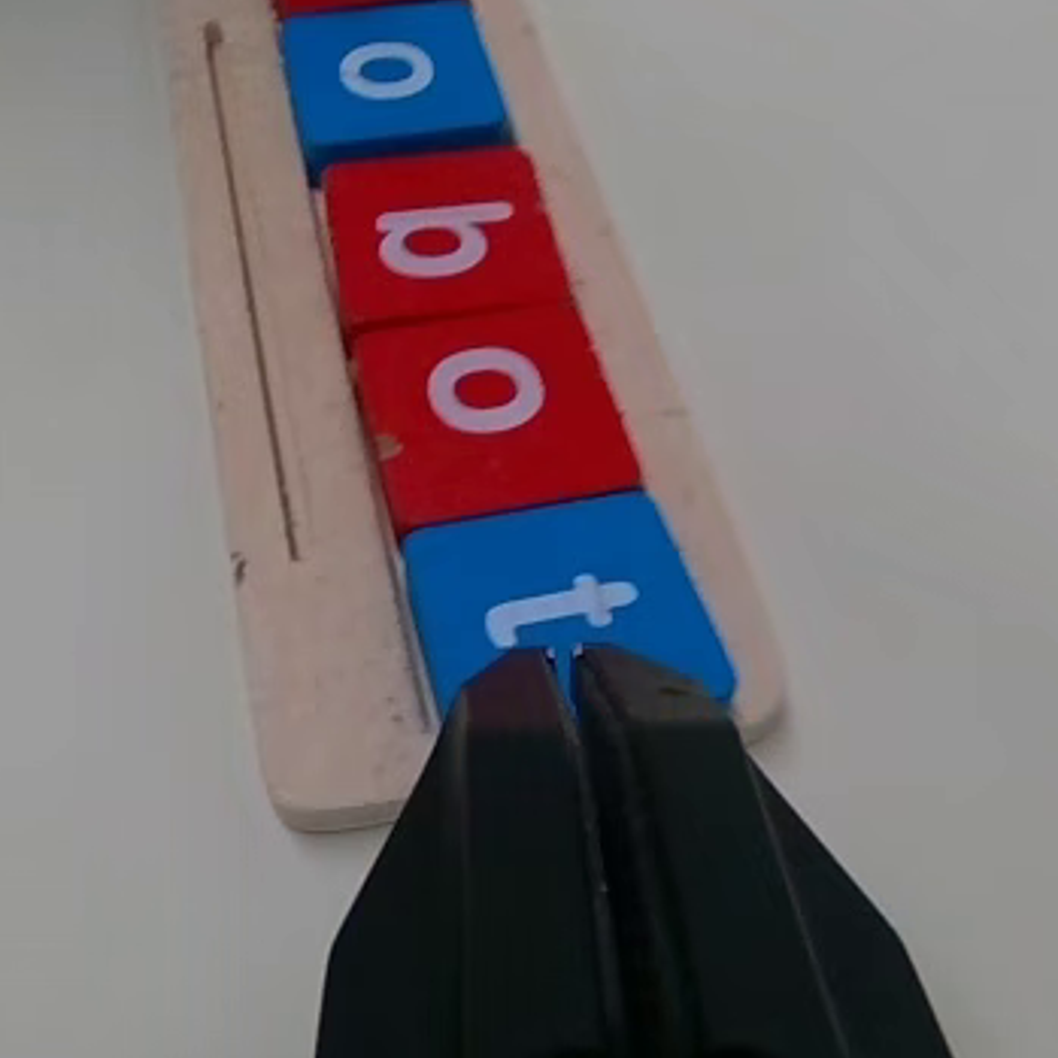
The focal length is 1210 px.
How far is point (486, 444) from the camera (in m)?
0.156
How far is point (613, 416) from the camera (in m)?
0.159
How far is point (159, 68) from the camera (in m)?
0.202
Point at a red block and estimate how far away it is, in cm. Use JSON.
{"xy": [492, 416], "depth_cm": 15.9}
